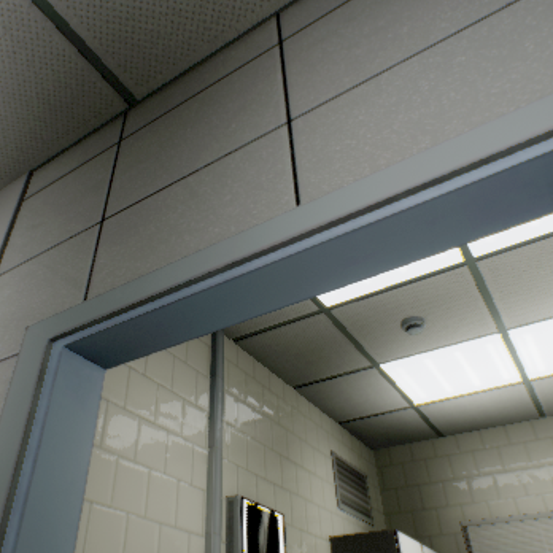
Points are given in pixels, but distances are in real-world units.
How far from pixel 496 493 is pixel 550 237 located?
323 cm

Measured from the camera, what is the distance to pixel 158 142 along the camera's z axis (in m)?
2.00

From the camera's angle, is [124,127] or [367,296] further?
[367,296]

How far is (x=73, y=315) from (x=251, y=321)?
2243 mm

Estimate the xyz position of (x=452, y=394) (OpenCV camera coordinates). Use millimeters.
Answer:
(1604, 1100, 4951)

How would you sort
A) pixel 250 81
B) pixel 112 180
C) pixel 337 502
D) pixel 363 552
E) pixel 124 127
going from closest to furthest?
pixel 250 81
pixel 112 180
pixel 124 127
pixel 363 552
pixel 337 502

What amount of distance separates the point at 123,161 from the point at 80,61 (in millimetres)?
482

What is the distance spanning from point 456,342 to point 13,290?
336cm

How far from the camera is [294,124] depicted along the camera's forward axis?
159 centimetres

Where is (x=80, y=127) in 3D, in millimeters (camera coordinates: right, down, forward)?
(-953, -718, 2359)

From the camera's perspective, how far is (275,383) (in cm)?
444

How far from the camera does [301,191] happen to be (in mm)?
1407

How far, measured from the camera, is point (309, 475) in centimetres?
441

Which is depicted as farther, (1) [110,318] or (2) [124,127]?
(2) [124,127]

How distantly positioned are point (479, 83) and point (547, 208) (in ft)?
1.13

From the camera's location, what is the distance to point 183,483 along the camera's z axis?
9.57 ft

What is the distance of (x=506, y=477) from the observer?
5.36 meters

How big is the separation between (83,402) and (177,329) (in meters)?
0.41

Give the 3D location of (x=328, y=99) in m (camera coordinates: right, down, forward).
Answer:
(0.15, -0.54, 1.57)

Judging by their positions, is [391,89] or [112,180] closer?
[391,89]

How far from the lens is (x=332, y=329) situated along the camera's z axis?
3.94m

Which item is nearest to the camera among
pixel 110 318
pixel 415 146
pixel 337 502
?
pixel 415 146

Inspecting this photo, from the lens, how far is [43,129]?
92.5 inches
